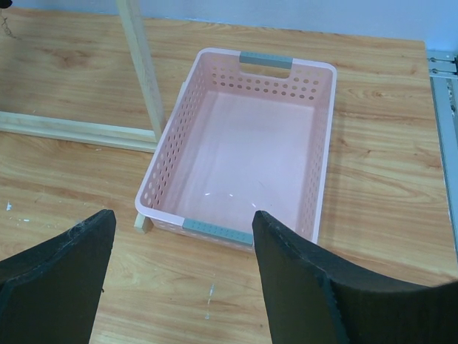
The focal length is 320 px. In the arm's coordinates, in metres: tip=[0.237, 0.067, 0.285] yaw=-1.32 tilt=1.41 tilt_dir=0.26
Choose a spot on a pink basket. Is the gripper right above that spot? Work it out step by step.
Pink basket: pixel (239, 162)
Going straight down, the gripper lands at: (210, 309)
Gap right in the picture ≈ 0.049 m
Gap up in the picture ≈ 0.207 m
Picture right, in the arm's axes = (cos(yaw), sin(yaw)) = (cos(-1.32), sin(-1.32)) = (0.248, -0.969)
Picture up, in the arm's axes = (-sin(yaw), cos(yaw)) = (0.969, 0.248)
Move = gap right × picture right + gap up × picture up = 0.049 × (0.248, -0.969) + 0.207 × (0.969, 0.248) = (0.213, 0.004) m
Target = tip + move = (0.237, 0.067) + (0.213, 0.004) = (0.450, 0.071) m
Distance to move = √(0.213² + 0.004²) = 0.213 m
Lined up (within 0.02 m)? 0.213 ≥ 0.02, so no
